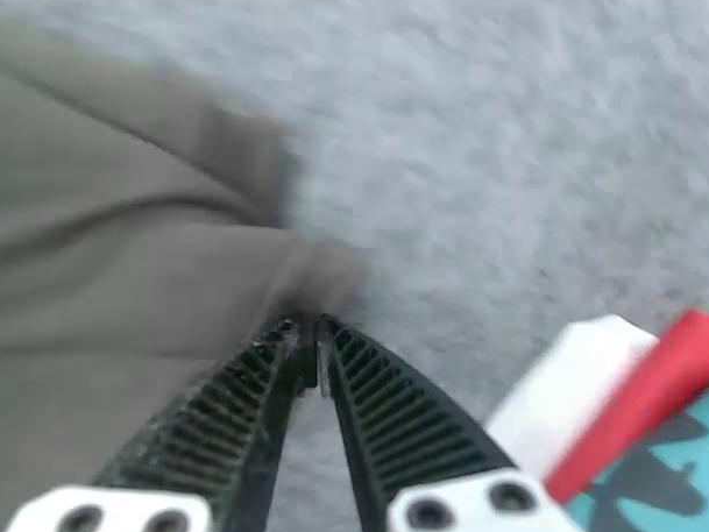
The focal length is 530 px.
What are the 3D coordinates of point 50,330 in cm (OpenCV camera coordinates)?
(-7.5, 1.6, 13.0)

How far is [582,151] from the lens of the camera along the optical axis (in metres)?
0.146

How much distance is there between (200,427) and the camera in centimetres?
9.1

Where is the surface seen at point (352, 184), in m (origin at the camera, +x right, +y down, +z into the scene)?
(-0.001, -0.022, 0.139)

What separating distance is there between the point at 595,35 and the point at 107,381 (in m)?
0.157

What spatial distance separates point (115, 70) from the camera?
4.98 inches

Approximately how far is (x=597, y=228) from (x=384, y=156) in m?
0.064

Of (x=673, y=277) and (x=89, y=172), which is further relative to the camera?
(x=673, y=277)

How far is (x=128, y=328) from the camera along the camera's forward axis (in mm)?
133

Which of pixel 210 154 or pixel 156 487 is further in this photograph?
pixel 210 154

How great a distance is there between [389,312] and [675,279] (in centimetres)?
8.4

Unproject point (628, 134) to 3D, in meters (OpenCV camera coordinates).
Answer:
(0.075, -0.036, 0.147)

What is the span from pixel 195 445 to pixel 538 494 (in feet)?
0.176

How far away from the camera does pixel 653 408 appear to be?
0.119 m

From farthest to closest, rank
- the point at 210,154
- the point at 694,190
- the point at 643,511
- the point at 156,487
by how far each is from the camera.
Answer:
the point at 694,190 → the point at 210,154 → the point at 643,511 → the point at 156,487

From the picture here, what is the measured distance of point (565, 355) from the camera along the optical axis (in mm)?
142

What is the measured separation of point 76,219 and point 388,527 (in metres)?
0.100

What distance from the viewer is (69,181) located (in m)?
0.125

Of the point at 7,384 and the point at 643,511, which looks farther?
the point at 7,384

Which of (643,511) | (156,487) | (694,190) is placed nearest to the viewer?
(156,487)

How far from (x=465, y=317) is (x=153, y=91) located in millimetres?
100

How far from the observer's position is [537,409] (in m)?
0.143

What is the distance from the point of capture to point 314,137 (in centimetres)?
13.7
